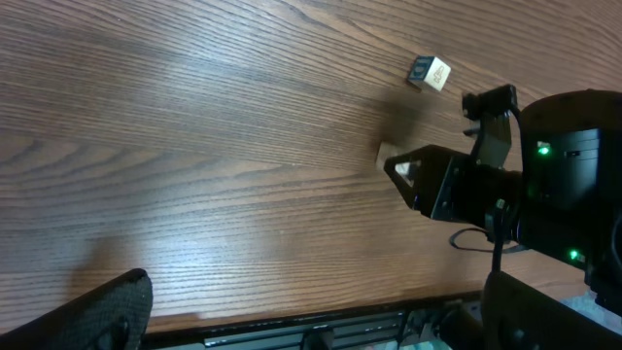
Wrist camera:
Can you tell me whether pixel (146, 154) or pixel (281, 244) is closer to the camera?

pixel (146, 154)

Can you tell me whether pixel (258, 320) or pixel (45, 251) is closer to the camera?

pixel (45, 251)

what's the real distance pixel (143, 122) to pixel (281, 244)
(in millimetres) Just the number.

198

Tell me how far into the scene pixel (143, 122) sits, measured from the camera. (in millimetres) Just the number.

279

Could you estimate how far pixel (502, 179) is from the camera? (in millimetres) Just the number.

264

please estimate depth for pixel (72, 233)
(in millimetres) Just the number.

283

